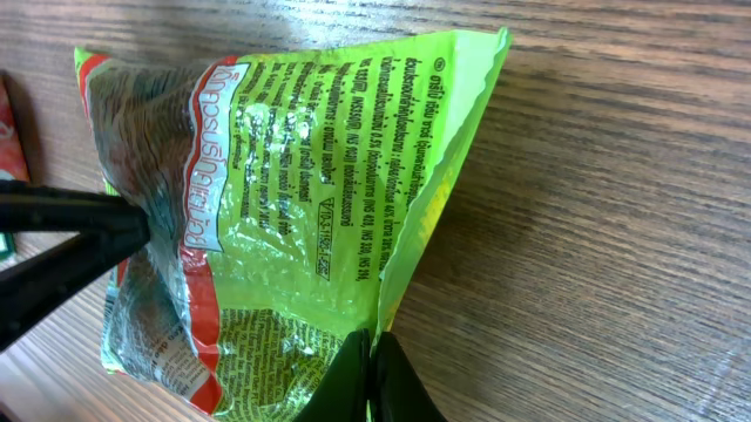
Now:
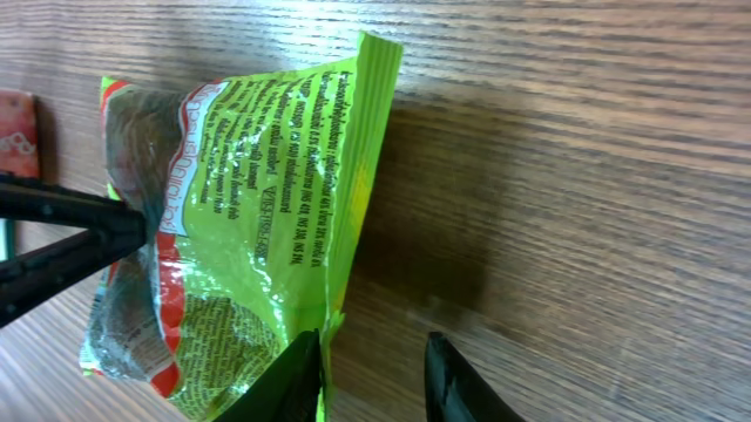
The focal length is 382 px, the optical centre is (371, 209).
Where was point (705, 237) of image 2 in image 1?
out of view
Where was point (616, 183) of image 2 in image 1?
[732, 175]
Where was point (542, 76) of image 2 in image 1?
[641, 39]
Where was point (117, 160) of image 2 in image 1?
[112, 153]
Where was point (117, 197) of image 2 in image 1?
[116, 192]
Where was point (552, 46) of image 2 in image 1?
out of view
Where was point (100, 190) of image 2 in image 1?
[93, 177]
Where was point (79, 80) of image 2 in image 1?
[49, 51]
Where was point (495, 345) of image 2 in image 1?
[561, 352]
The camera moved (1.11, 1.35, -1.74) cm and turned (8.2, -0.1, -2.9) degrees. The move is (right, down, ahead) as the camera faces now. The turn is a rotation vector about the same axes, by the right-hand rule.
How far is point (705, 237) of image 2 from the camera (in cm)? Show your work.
Match in image 1: out of view, so can't triangulate
Depth ≈ 8.2 cm
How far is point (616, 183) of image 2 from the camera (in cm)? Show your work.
Match in image 1: (732, 175)
Lens distortion: small
Corrected for the turn = (732, 175) rotated by (-8.2, 0.1, 2.9) degrees = (733, 248)
Parallax in x = 733 − 616 = 117 px
Pixels from centre = 733 − 371 = 362 px
Depth = (focal length × move right − pixels from centre × move ahead) / parallax = (382 × 1.11 − 362 × (-1.74)) / 117 = (424.02 − (-629.88)) / 117 = 1053.9 / 117 = 9.0 cm
